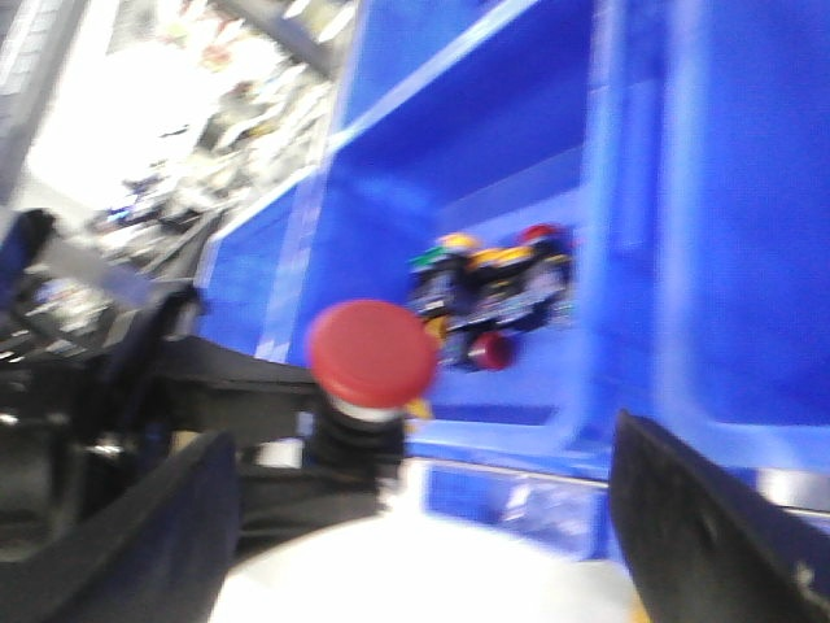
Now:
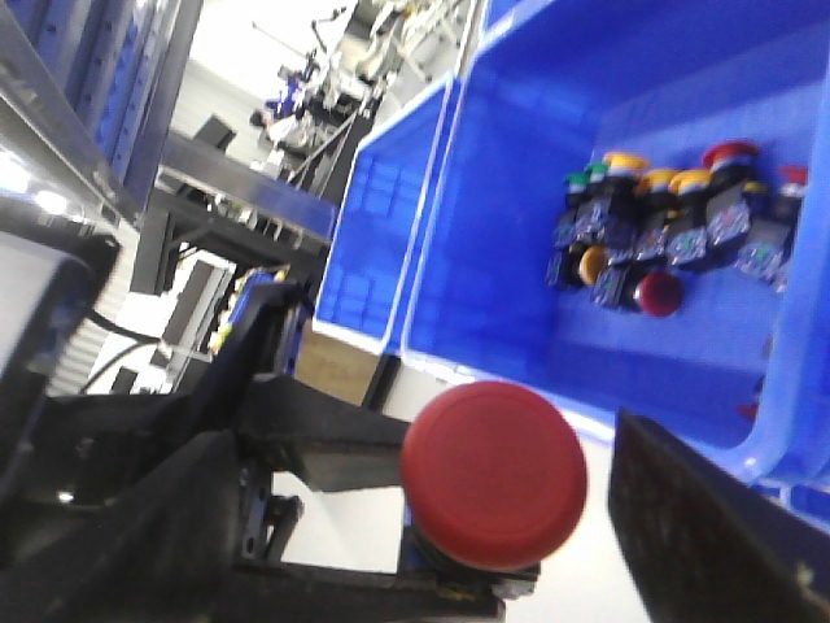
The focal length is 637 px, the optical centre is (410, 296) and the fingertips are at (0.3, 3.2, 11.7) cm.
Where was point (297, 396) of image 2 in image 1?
[205, 351]
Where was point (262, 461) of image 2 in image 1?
[169, 413]
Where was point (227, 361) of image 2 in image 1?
[138, 333]
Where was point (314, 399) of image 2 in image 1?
[219, 353]
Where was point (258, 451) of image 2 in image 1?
[169, 398]
